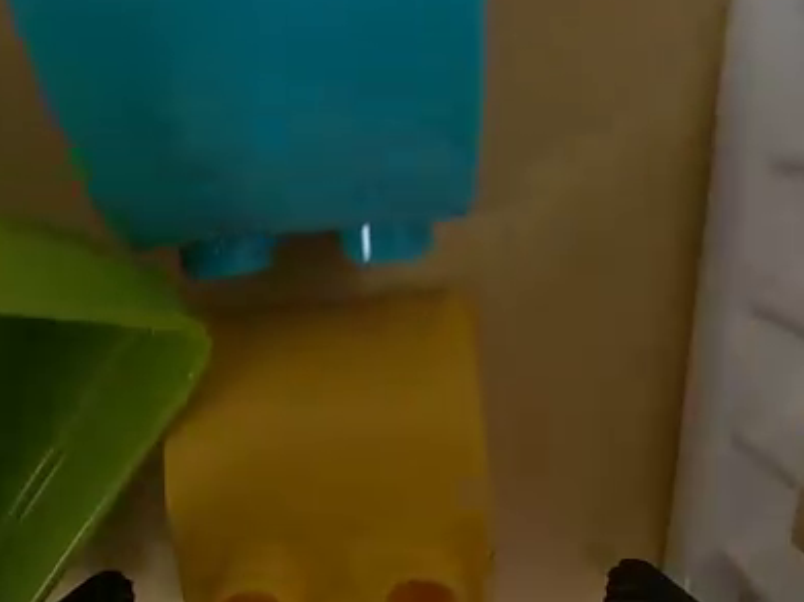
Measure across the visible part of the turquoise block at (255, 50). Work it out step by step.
Physical size ≈ 3.3 cm
Edges: (35, 69), (484, 31)
Size in pixels = sqrt((484 - 35)^2 + (69 - 31)^2) = 451 px
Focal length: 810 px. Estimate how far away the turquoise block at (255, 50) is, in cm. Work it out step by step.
Depth = focal length * physical size / size in pixels = 810 * 3.3 / 451 = 5.9 cm
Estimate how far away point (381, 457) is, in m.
0.077
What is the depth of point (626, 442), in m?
0.101
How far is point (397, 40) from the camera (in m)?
0.060
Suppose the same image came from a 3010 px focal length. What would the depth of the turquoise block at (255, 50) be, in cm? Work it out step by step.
Depth = focal length * physical size / size in pixels = 3010 * 3.3 / 451 = 22.0 cm
